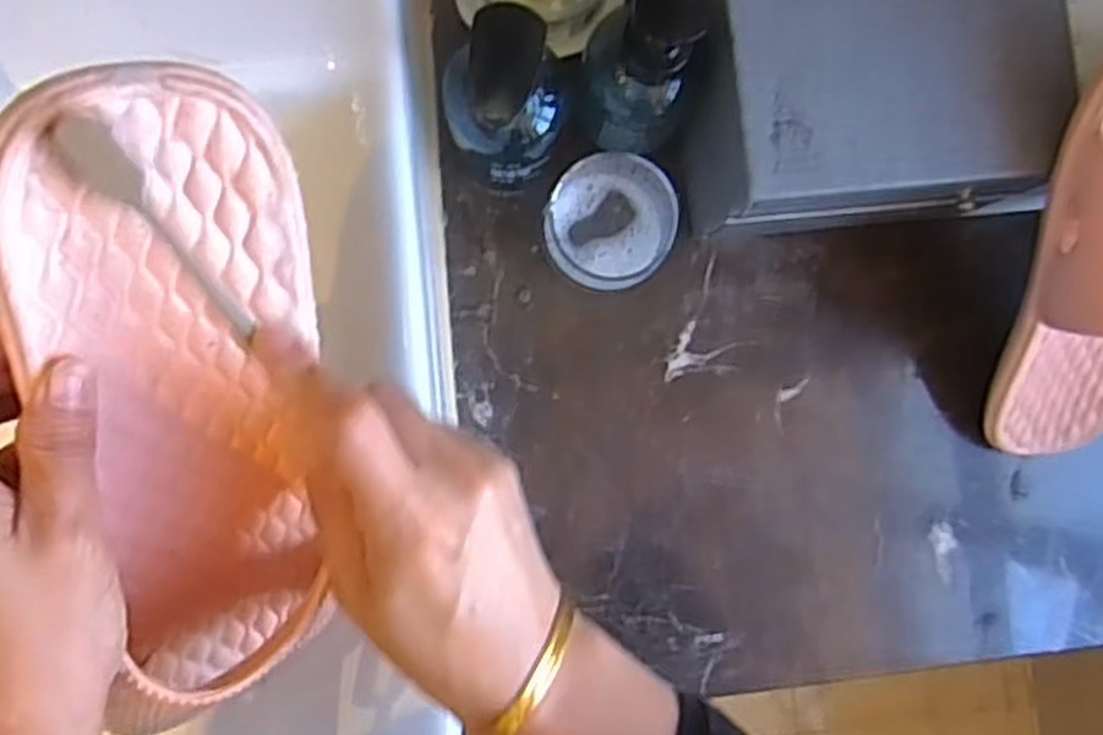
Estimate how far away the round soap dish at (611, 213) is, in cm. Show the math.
Opposite edges: (611, 153), (611, 293)
Real size ≈ 8.2 cm
Size in pixels = 293 - 153 = 140 px
Focal length ≈ 920 px
Distance = focal length × real size / size in pixels = 920 × 8.2 / 140 = 53.9 cm
